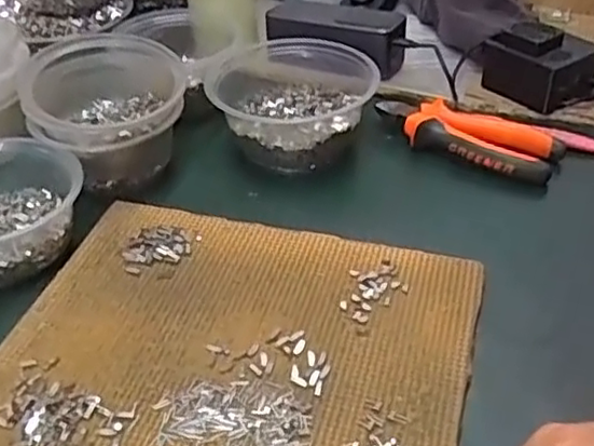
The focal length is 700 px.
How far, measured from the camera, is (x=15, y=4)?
66.6cm

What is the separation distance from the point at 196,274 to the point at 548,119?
33.4cm

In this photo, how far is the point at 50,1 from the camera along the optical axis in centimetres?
64.0

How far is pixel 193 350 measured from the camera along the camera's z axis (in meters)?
0.408

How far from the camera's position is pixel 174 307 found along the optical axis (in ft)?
1.438

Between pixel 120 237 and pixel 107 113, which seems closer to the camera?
pixel 120 237

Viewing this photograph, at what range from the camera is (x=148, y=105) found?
1.826 feet

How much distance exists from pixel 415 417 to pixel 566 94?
0.350 meters

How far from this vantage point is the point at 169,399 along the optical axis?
38.3 cm

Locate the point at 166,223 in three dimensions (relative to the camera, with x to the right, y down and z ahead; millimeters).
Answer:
(-92, 0, 497)

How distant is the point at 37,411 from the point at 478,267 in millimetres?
276

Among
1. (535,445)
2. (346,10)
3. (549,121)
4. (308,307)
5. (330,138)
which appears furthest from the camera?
(346,10)

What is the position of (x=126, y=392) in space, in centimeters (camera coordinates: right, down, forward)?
(-9.4, 9.3, 38.8)

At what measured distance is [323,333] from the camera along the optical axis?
41.5 centimetres

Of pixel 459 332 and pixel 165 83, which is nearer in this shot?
pixel 459 332

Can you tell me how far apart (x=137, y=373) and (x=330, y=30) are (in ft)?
1.239

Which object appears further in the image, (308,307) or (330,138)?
(330,138)

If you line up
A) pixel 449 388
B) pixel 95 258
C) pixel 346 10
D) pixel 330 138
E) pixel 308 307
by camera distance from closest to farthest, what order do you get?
1. pixel 449 388
2. pixel 308 307
3. pixel 95 258
4. pixel 330 138
5. pixel 346 10

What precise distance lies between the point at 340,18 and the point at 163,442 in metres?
0.426

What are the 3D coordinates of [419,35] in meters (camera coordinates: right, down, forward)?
(0.131, -0.199, 0.739)

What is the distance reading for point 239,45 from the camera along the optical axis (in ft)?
2.090

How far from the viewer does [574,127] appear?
22.93 inches

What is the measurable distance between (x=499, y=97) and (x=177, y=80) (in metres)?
0.285
